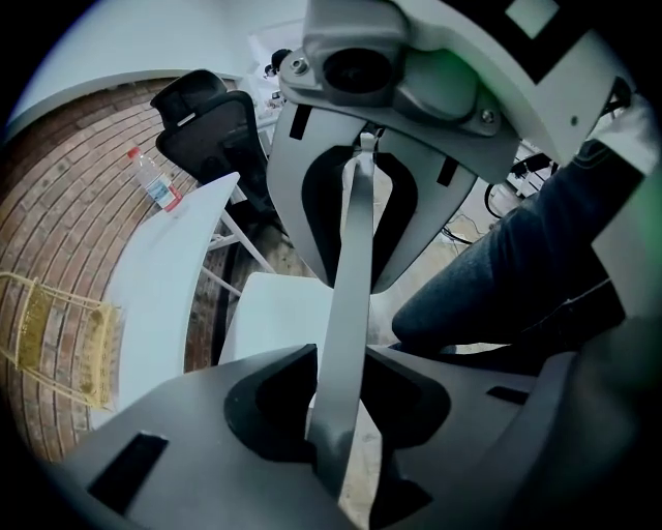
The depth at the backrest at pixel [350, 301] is 8.0 centimeters.
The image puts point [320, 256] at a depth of 10.5 centimeters.
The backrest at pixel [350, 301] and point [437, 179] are 7.4 centimeters apart.
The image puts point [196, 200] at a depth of 34.2 centimeters.
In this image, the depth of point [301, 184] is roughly 7.7 centimeters.
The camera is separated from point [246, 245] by 61.7 centimeters.
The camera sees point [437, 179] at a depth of 6.0 centimeters.
